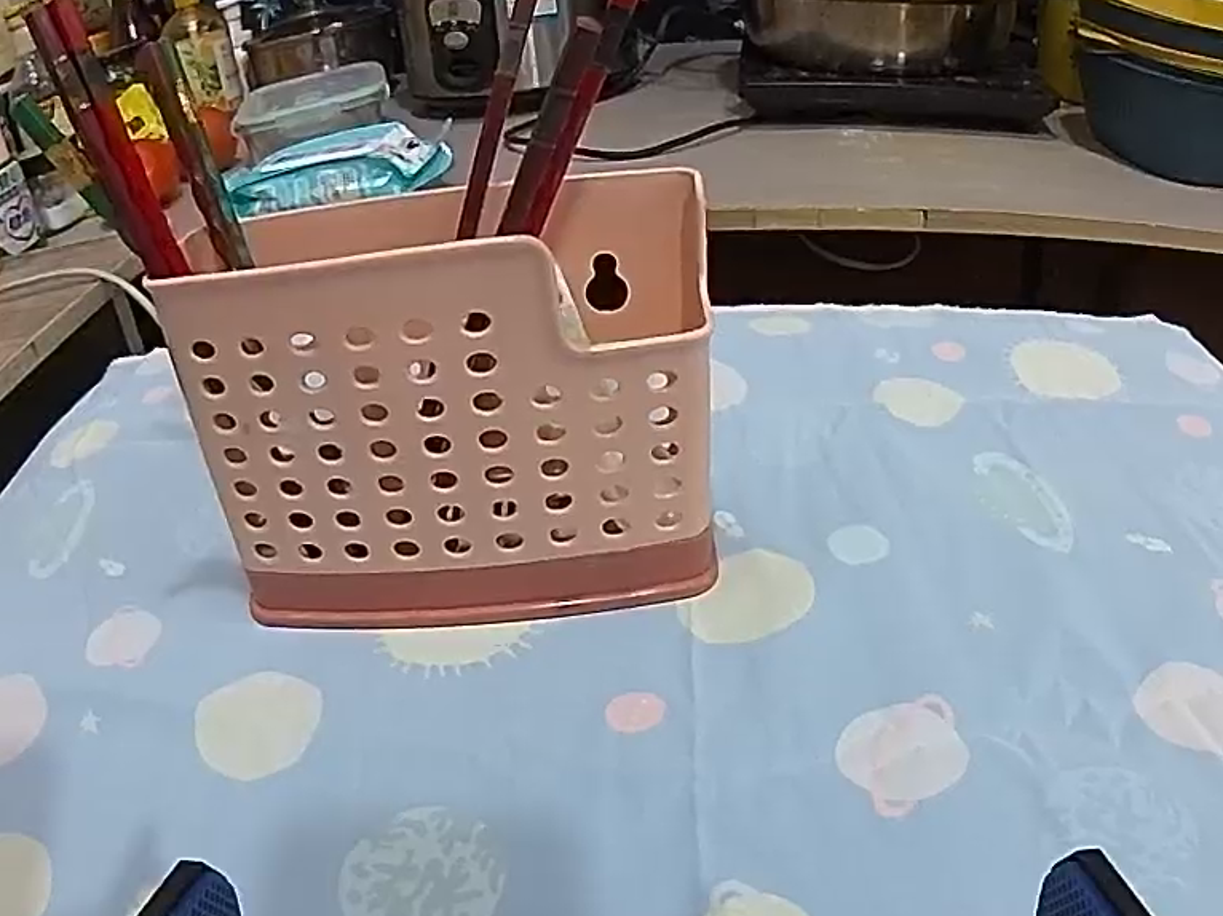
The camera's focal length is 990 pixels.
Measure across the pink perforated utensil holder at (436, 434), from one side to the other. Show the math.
Physical span: about 15.7 cm
Opposite edges: (422, 193), (468, 620)
Apparent span = sqrt((468 - 422)^2 + (620 - 193)^2) = 429 px
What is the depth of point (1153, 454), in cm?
42.0
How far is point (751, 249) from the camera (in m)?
0.686
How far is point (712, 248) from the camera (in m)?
0.677
